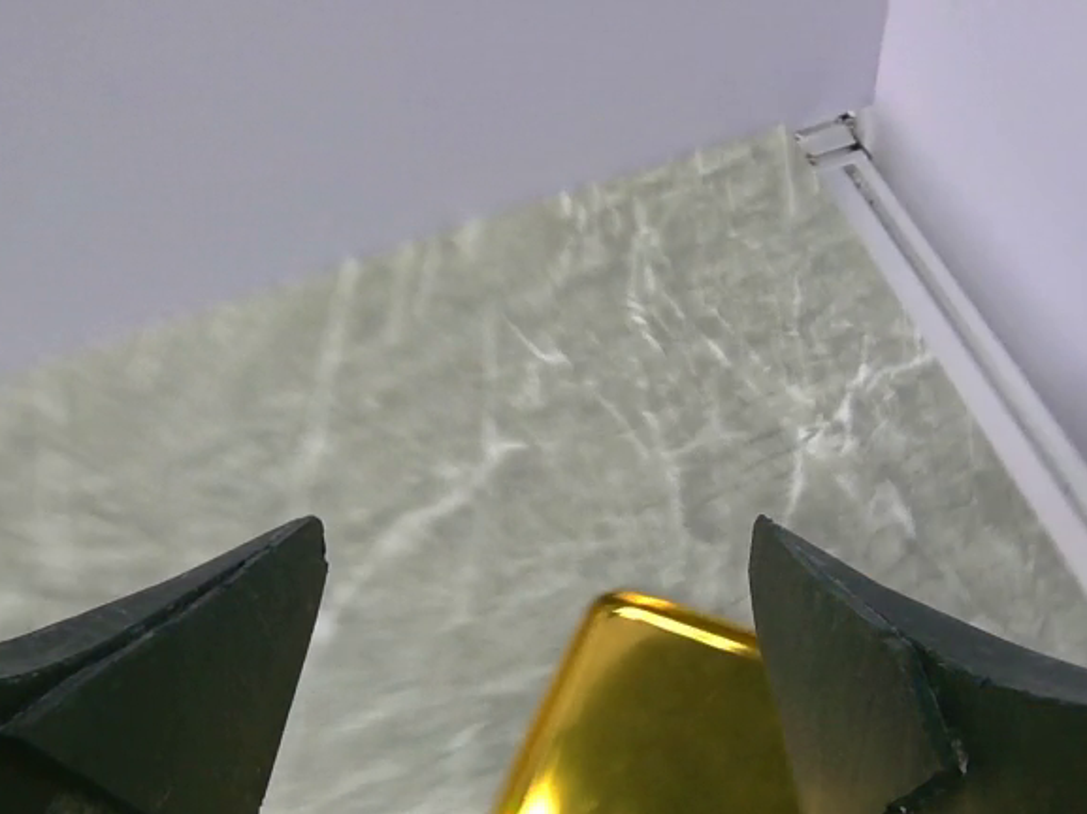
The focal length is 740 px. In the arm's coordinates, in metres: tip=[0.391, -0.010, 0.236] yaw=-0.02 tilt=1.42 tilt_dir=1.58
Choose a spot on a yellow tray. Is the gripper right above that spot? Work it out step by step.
Yellow tray: pixel (650, 792)
Where the gripper would land: (654, 736)
Gap right in the image ≈ -0.003 m
Gap up in the image ≈ -0.024 m
Image right, in the arm's axes = (cos(yaw), sin(yaw)) = (cos(-0.02), sin(-0.02)) = (1.000, -0.020)
Image up, in the arm's axes = (-sin(yaw), cos(yaw)) = (0.020, 1.000)
Move = gap right × image right + gap up × image up = -0.003 × (1.000, -0.020) + (-0.024) × (0.020, 1.000) = (-0.003, -0.024) m
New position = tip + move = (0.391, -0.010) + (-0.003, -0.024) = (0.388, -0.034) m
Length of the move = √((-0.003)² + (-0.024)²) = 0.024 m
Lined up (within 0.02 m)? 0.024 ≥ 0.02, so no
